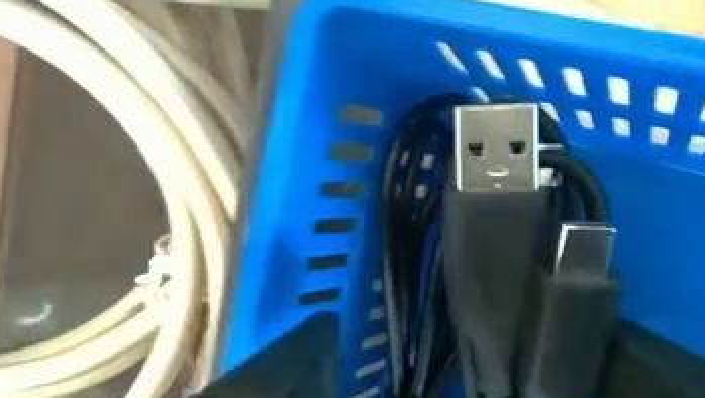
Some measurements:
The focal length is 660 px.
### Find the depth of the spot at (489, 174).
9.3 cm.

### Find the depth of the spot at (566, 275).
8.6 cm.

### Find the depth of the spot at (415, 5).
9.8 cm.

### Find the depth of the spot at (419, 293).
12.9 cm.

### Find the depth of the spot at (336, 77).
11.1 cm.

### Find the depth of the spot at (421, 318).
12.6 cm.

